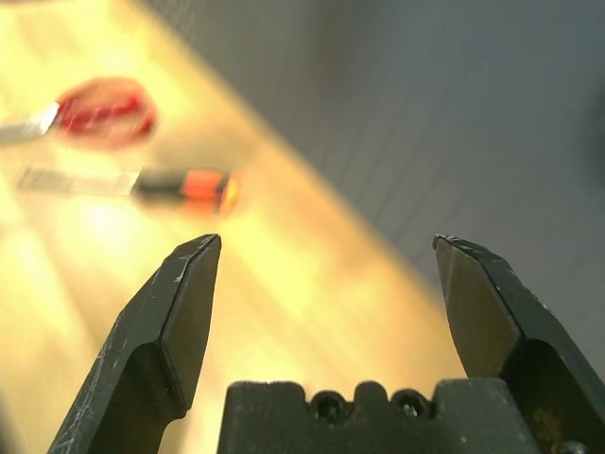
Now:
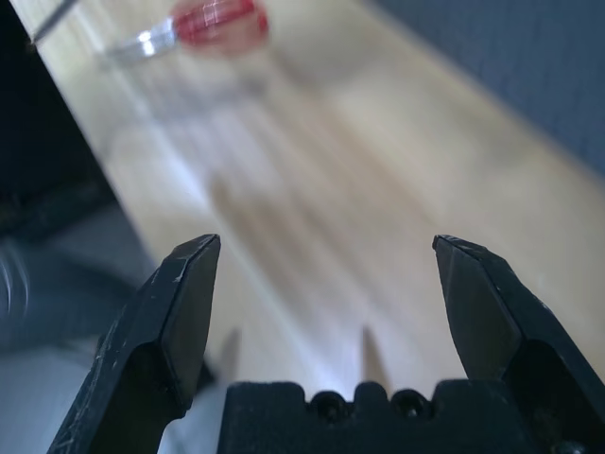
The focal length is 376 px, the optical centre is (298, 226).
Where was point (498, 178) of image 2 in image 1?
[339, 290]
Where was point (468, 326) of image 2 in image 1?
on the gripper
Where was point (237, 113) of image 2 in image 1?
[102, 214]
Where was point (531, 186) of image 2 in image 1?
[365, 299]
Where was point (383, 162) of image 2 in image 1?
[240, 271]
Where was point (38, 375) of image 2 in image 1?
out of view
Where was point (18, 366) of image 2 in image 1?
out of view
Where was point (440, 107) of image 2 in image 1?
[296, 221]
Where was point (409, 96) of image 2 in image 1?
[271, 208]
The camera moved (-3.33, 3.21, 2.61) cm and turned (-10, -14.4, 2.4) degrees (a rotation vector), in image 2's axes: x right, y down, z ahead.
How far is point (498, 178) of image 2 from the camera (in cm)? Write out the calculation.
Same point in image 1: (339, 290)
Lens distortion: small
With the camera's turn undone = (339, 290) rotated by (10, 14.4, -2.4) degrees = (440, 221)
Shift in x = 440 - 498 = -58 px
Pixels from centre = 440 - 298 = 142 px
Depth = (focal length * move right - pixels from centre * move ahead) / shift = (376 * (-3.33) - 142 * 2.61) / (-58) = (-1252.08 - 370.62) / (-58) = -1622.7 / (-58) = 28.0 cm
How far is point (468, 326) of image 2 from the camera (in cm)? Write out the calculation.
Same point in image 1: it moves with the camera, so can't triangulate
Depth by eye: about 10.2 cm
